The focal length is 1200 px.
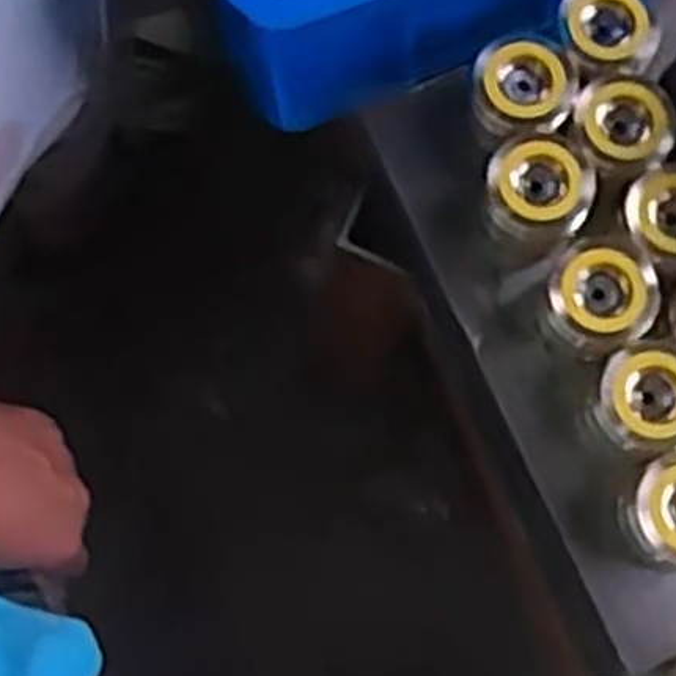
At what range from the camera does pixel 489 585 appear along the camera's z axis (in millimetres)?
853

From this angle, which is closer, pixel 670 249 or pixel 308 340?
pixel 670 249

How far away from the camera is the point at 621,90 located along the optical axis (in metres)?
0.455

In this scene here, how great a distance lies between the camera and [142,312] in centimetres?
88.7

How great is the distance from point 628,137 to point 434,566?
475mm

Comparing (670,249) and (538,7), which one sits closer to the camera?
(670,249)

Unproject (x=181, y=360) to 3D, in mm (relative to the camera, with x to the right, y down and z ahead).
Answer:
(-115, 17, 890)

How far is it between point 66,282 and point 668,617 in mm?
559

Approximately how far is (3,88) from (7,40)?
2.4cm

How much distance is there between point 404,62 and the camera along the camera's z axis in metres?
0.495

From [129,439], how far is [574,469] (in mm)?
489

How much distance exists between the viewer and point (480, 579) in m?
0.854

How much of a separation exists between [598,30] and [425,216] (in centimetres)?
10.1

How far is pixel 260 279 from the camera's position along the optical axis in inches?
34.91

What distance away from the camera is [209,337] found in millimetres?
889

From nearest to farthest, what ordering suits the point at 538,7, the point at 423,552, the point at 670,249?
1. the point at 670,249
2. the point at 538,7
3. the point at 423,552

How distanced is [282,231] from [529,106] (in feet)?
1.425

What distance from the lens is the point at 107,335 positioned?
0.886m

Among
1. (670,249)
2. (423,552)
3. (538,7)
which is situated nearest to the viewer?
(670,249)

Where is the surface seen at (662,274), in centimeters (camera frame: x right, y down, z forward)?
(12.3, -2.4, 44.8)

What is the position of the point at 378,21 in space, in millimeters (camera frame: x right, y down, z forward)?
(15, -119, 444)

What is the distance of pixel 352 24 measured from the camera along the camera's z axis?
17.08 inches
